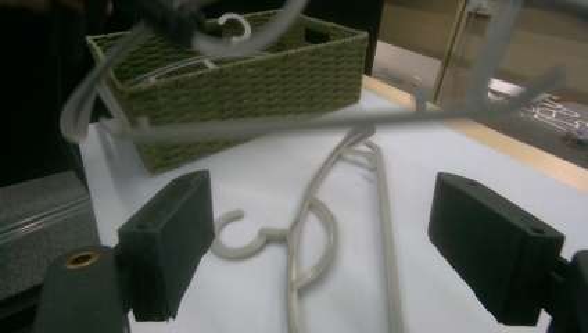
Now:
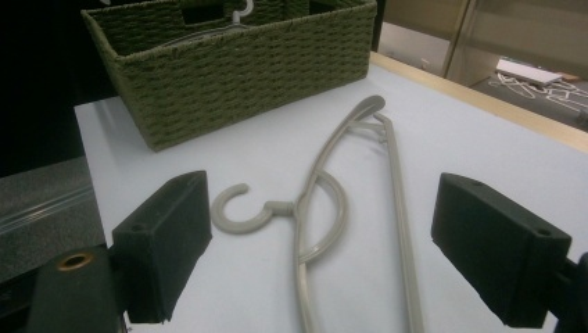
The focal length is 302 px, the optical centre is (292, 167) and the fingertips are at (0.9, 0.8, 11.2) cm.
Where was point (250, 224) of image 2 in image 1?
[245, 250]
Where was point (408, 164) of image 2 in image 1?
[396, 191]
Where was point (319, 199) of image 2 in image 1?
[311, 225]
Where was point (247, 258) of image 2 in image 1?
[242, 284]
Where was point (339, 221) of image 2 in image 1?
[329, 247]
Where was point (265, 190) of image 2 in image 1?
[260, 216]
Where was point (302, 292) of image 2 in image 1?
[294, 319]
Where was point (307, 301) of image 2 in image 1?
[298, 328]
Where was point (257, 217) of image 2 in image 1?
[252, 243]
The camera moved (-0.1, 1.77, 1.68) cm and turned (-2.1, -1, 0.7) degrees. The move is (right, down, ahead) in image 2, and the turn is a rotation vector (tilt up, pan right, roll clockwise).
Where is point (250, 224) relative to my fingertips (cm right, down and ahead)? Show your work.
Match in image 1: (245, 250)
Lens distortion: small
Without the rotation = (245, 250) rotated by (2.1, 1, -0.7) degrees = (252, 239)
Parallax in y = 239 − 224 = 15 px
Pixels from centre = 239 − 167 = 72 px
Depth = (focal length × move down − pixels from centre × move ahead) ÷ parallax = (302 × 1.77 − 72 × 1.68) ÷ 15 = (534.54 − 120.96) ÷ 15 = 413.58 ÷ 15 = 27.6 cm
Right of the camera = (x − centre x) × depth ÷ focal length = (250 − 292) × 27.6 ÷ 302 = -3.8 cm
Down from the camera = (y − centre y) × depth ÷ focal length = (224 − 167) × 27.6 ÷ 302 = 5.2 cm
Offset = (right, down, depth) − fingertips = (-3.8, 5.2, 27.6) − (0.9, 0.8, 11.2) = (-4.7, 4.4, 16.4) cm
Between the fingers? no
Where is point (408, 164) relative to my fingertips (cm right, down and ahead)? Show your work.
Match in image 1: (396, 191)
Lens distortion: small
Without the rotation = (396, 191) rotated by (2.1, 1, -0.7) degrees = (402, 179)
Parallax in y = 179 − 164 = 15 px
Pixels from centre = 179 − 167 = 12 px
Depth = (focal length × move down − pixels from centre × move ahead) ÷ parallax = (302 × 1.77 − 12 × 1.68) ÷ 15 = (534.54 − 20.16) ÷ 15 = 514.38 ÷ 15 = 34.3 cm
Right of the camera = (x − centre x) × depth ÷ focal length = (408 − 292) × 34.3 ÷ 302 = 13.2 cm
Down from the camera = (y − centre y) × depth ÷ focal length = (164 − 167) × 34.3 ÷ 302 = -0.3 cm
Offset = (right, down, depth) − fingertips = (13.2, -0.3, 34.3) − (0.9, 0.8, 11.2) = (12.3, -1.1, 23.1) cm
Between the fingers? no
